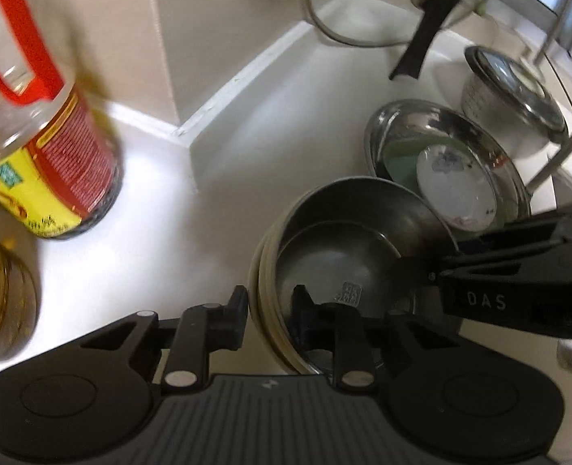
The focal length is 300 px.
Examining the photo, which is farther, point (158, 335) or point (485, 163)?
point (485, 163)

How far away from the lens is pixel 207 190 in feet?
0.87

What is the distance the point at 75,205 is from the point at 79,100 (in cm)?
8.3

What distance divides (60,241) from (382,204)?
272mm

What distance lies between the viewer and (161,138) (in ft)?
0.73

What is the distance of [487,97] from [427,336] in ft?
1.21

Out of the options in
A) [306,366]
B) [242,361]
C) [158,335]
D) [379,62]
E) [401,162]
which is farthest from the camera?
[379,62]

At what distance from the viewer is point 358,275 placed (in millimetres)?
185

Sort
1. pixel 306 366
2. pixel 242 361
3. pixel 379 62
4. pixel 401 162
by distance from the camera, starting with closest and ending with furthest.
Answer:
1. pixel 306 366
2. pixel 242 361
3. pixel 401 162
4. pixel 379 62

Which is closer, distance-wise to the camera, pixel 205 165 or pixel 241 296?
pixel 241 296

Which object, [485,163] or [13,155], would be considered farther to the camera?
[485,163]

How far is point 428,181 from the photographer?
276 millimetres

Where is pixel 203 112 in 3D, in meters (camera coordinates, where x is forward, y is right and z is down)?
(0.231, -0.068, -0.099)

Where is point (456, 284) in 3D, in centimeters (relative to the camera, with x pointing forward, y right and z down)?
(12.5, 8.0, 2.5)

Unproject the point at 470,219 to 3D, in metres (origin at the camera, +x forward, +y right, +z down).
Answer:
(0.266, 0.188, -0.011)

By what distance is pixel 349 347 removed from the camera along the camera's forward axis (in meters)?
0.08

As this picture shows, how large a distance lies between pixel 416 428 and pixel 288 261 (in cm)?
13.5

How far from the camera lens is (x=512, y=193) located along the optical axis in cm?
27.6

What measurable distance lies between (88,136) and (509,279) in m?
0.27

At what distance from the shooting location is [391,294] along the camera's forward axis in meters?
0.18

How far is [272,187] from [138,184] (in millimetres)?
128

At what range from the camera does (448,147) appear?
0.958 ft

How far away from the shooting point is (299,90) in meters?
0.34
